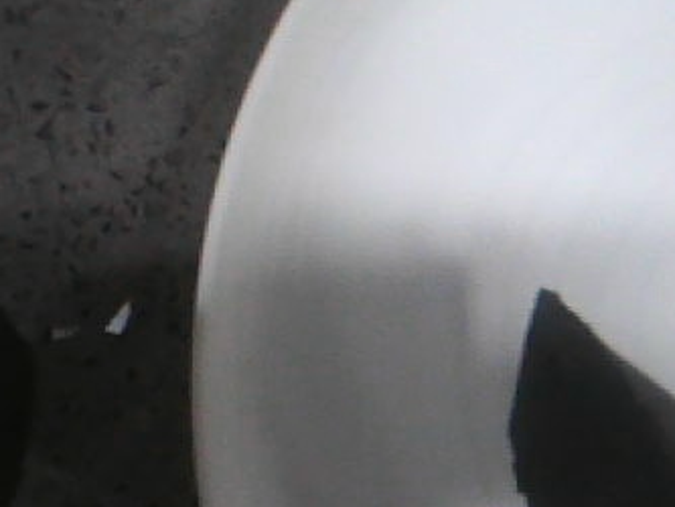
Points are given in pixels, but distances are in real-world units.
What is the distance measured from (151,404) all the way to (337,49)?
0.06 m

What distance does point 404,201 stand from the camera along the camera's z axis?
14.5 cm

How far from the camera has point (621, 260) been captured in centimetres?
15.6

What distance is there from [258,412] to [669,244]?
7.1 cm

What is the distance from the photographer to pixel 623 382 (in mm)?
101

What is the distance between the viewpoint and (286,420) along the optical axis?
0.14 meters

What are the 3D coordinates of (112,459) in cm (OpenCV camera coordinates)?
(-3.1, 2.8, 13.8)

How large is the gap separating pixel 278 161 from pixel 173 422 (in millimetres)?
40

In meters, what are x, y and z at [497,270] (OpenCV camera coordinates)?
(0.024, 0.002, 0.150)

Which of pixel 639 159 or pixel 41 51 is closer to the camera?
pixel 41 51

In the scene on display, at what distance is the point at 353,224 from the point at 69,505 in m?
0.05

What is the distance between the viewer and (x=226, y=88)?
141mm

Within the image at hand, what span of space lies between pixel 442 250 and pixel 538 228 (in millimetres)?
16

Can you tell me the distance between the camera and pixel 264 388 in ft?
0.43

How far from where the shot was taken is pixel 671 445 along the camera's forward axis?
89 mm

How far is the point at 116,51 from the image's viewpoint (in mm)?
137

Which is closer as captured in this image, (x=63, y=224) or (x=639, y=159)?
(x=63, y=224)

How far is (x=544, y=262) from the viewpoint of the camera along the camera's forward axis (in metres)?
0.15

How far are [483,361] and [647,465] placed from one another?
60 millimetres

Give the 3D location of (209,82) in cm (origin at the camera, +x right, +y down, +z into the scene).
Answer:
(-1.8, -2.5, 14.0)
